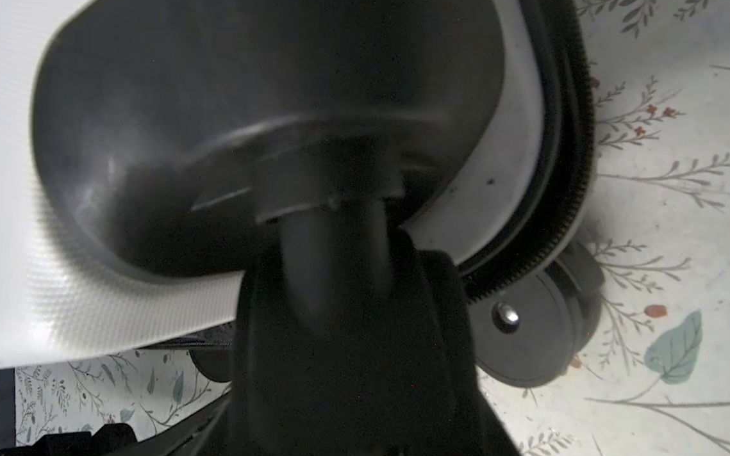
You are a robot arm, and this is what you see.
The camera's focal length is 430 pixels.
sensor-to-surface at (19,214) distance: 0.083 m.
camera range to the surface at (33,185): 0.080 m.
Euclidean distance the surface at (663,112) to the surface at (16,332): 0.241 m.
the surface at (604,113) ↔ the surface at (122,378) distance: 0.497 m.
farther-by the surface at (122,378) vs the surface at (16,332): 0.384 m.
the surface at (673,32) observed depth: 0.187 m.
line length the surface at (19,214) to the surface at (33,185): 0.007 m.
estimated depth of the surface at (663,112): 0.193 m.
